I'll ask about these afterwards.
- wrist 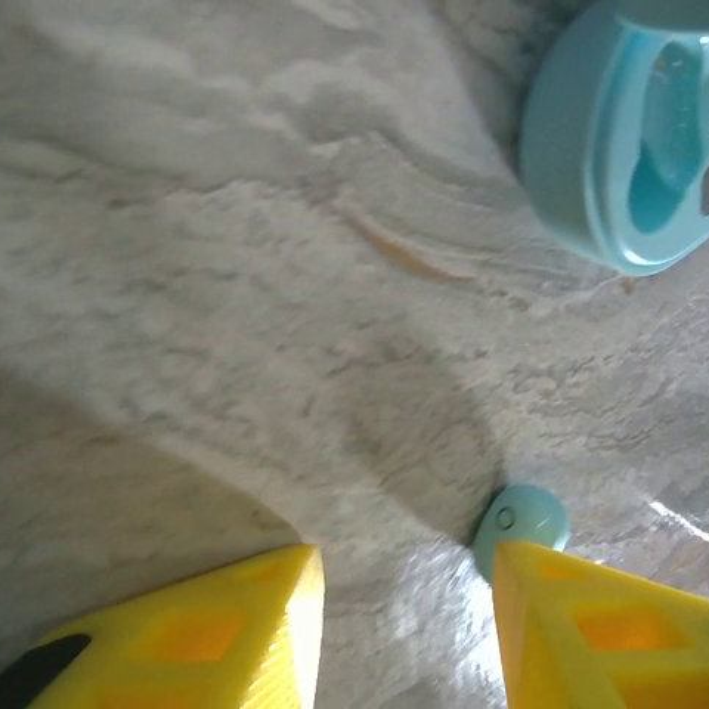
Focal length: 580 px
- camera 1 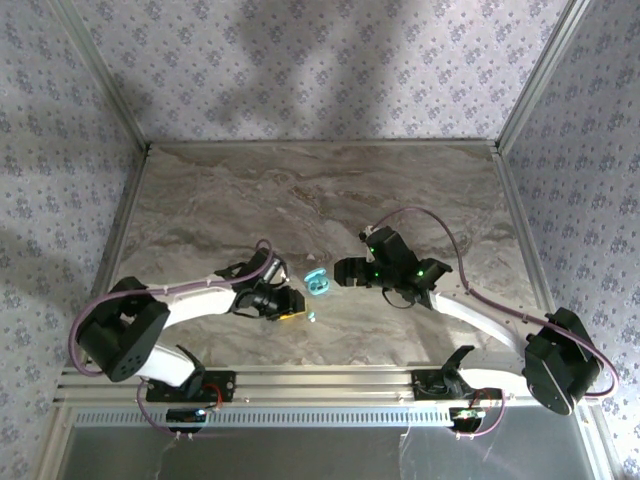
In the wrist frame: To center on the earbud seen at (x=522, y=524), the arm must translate right.
